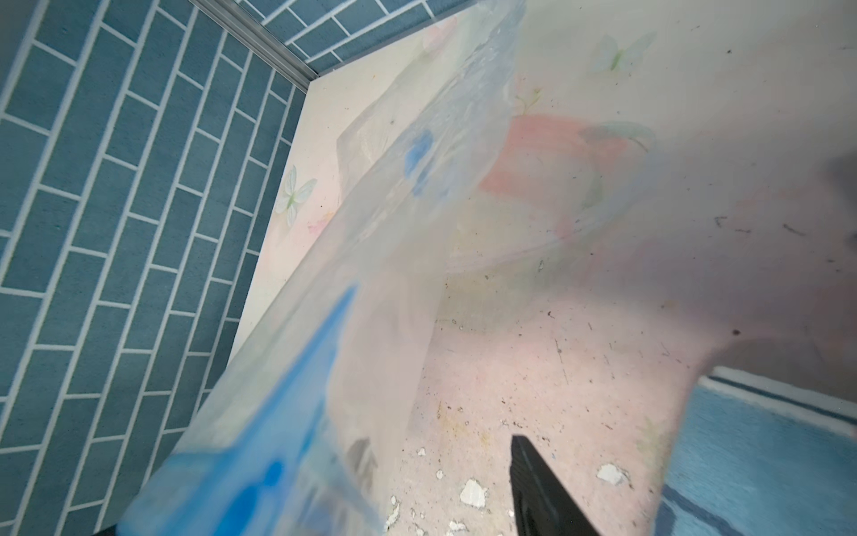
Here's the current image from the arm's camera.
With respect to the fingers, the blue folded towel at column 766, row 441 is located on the right.
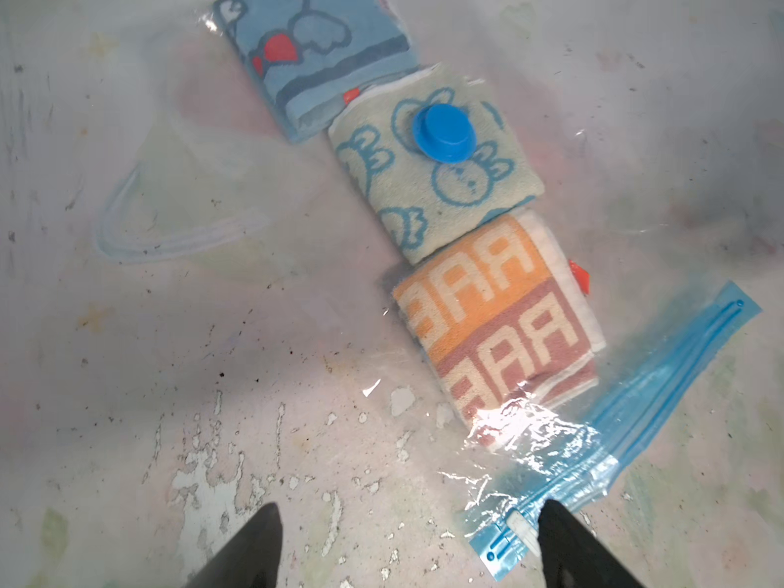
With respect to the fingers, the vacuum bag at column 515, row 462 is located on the right.
